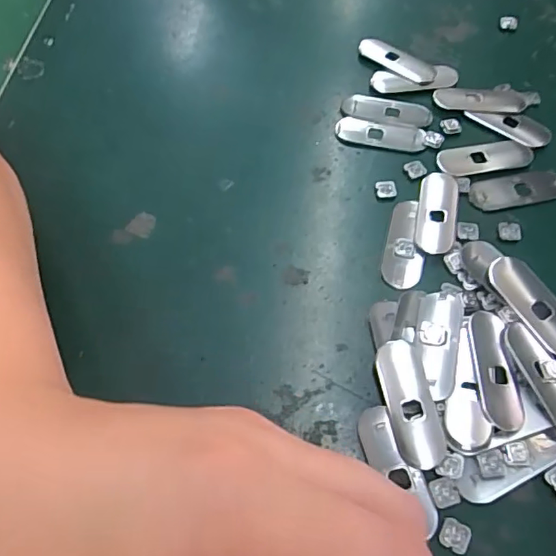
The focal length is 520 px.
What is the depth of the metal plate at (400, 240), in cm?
25.1
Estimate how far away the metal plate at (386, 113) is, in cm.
29.0
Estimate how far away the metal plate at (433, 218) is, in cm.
25.7
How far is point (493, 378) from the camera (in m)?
0.21
